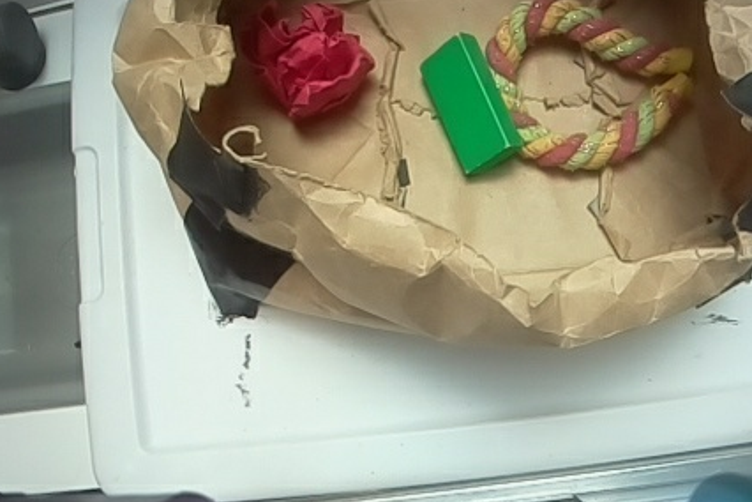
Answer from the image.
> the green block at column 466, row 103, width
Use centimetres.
3 centimetres
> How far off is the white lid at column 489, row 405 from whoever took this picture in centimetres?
28 centimetres
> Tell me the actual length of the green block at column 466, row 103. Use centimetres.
6 centimetres
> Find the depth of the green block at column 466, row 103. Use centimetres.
27 centimetres
